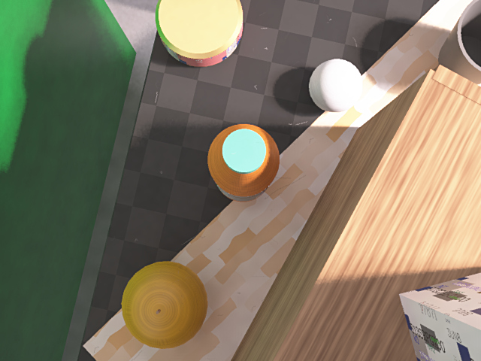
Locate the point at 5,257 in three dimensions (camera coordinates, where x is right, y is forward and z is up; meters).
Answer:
(-0.352, 0.806, -0.115)

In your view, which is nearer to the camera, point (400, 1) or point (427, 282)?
point (427, 282)

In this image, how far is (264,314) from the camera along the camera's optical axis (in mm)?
468

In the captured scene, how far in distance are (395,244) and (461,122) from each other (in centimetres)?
8.5

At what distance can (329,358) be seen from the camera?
0.319m

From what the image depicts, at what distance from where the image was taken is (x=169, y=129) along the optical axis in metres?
0.543

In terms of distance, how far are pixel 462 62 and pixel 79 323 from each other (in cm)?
104.3

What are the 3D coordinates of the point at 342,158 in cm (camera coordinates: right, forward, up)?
(10.0, 53.1, 2.2)

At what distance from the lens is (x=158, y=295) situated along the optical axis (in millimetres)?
460

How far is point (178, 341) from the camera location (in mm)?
470

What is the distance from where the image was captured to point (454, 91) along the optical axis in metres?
0.332

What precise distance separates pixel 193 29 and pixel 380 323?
32.8cm

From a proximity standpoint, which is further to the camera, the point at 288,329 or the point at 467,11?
the point at 467,11

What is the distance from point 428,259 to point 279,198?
228 mm

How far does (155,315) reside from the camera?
1.500 ft

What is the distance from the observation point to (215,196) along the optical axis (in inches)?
21.18

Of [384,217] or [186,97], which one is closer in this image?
[384,217]
